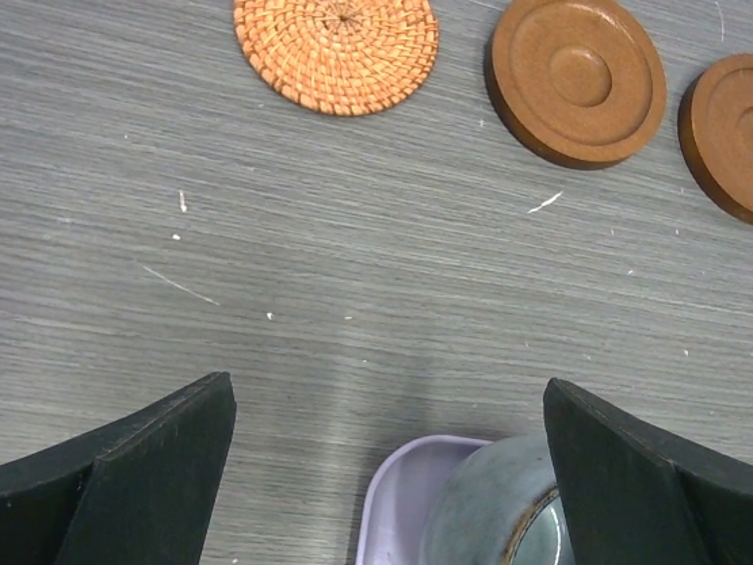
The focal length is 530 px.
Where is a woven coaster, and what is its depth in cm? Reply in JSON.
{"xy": [343, 57], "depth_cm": 27.2}
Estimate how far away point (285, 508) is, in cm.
23.2
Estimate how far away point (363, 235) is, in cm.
26.3
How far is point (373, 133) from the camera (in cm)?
27.4
